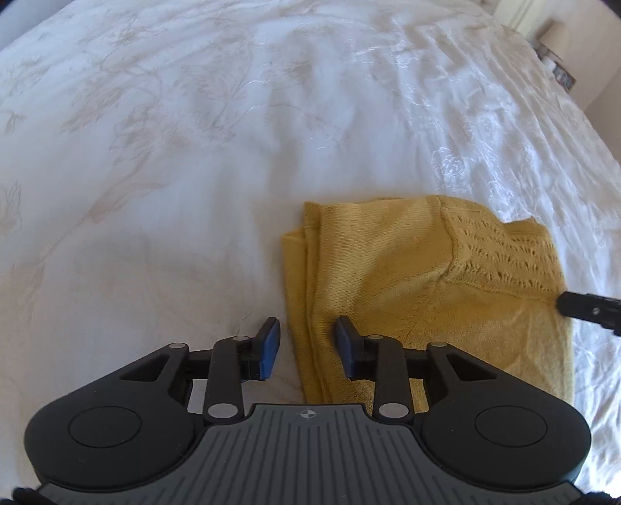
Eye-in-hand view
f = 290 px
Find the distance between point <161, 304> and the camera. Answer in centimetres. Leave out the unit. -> 13.3
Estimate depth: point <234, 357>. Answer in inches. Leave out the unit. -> 3.4
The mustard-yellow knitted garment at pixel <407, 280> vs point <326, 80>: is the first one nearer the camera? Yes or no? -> yes
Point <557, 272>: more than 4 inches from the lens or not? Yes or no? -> yes
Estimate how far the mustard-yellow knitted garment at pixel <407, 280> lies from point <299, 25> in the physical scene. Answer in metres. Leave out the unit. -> 0.356
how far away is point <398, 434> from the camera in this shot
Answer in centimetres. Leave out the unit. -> 5.3
